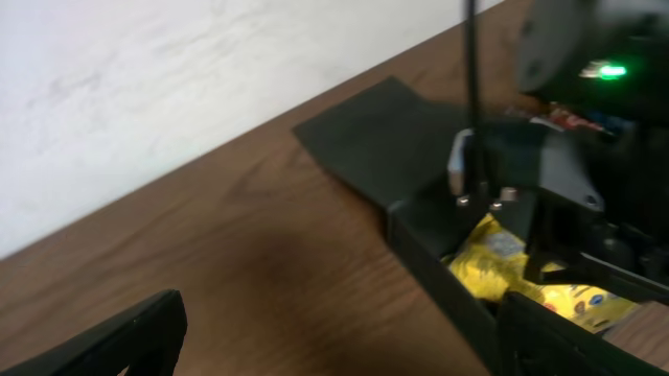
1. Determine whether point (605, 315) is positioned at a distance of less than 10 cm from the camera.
nope
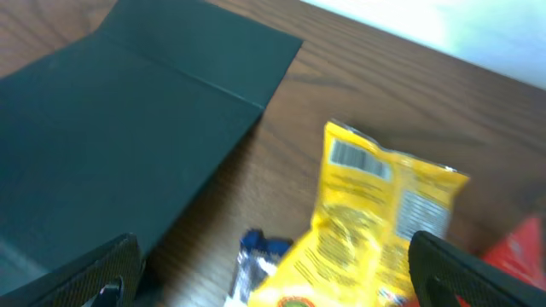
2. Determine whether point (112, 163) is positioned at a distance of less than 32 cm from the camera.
yep
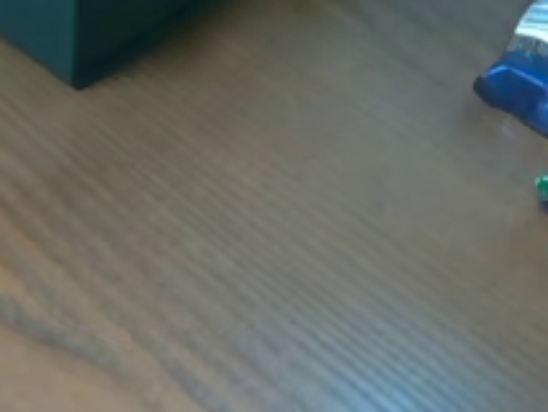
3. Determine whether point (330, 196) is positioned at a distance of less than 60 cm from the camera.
yep
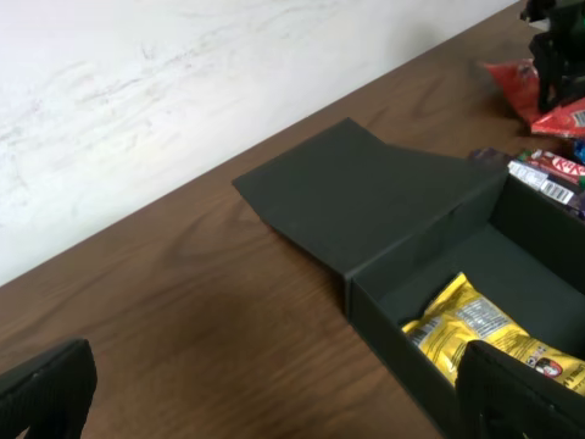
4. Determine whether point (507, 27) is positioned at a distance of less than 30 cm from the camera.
nope
